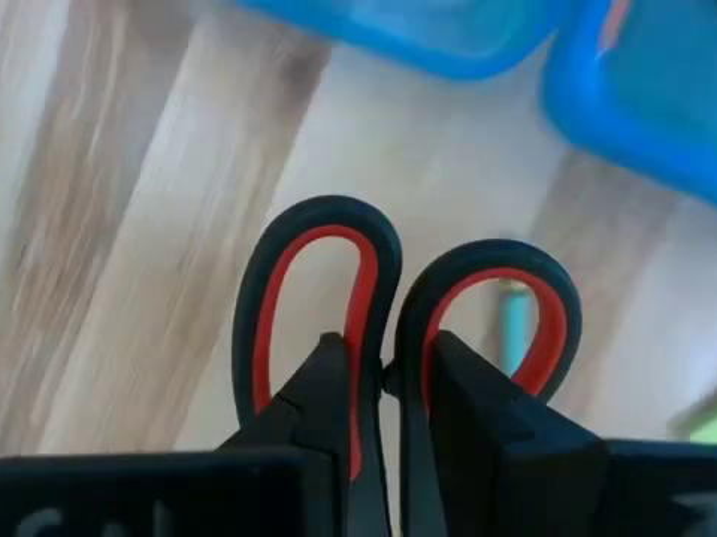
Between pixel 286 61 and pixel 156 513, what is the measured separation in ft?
0.50

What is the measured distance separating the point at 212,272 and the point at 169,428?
59 mm

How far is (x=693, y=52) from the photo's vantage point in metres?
0.17

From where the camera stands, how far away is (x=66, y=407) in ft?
0.54

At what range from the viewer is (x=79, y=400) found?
6.46 inches

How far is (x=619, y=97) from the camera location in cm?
17.1

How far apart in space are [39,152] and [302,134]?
3.43 inches

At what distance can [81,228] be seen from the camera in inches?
6.23

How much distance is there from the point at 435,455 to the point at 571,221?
12.1cm

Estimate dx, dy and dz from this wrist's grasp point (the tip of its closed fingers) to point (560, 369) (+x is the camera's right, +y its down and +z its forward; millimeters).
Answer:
(41, 3, 1)

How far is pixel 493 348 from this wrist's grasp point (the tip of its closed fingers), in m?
0.08

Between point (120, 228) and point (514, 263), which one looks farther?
point (120, 228)

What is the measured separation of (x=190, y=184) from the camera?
0.16m

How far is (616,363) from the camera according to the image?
7.23 inches

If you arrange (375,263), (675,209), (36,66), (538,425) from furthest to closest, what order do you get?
(675,209) → (36,66) → (375,263) → (538,425)

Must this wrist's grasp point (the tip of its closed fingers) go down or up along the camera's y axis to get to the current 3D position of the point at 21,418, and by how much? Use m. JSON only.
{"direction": "down", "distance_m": 0.033}

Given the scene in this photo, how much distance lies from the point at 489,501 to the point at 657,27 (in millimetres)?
179

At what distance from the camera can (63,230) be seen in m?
0.16

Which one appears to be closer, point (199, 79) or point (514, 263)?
point (514, 263)

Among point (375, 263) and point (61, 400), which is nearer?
point (375, 263)

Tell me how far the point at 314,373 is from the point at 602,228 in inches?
5.41

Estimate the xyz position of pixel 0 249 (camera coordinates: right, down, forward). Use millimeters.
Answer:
(-120, -6, 156)

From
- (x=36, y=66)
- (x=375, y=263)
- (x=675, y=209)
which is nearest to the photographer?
(x=375, y=263)

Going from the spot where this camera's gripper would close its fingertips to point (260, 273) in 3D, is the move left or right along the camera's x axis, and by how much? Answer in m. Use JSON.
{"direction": "left", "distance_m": 0.026}

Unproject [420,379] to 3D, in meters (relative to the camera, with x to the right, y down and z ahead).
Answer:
(0.012, 0.022, 0.094)

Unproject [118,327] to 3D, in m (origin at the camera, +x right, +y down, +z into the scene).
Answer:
(-0.083, 0.020, 0.163)

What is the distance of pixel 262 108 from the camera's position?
160 millimetres
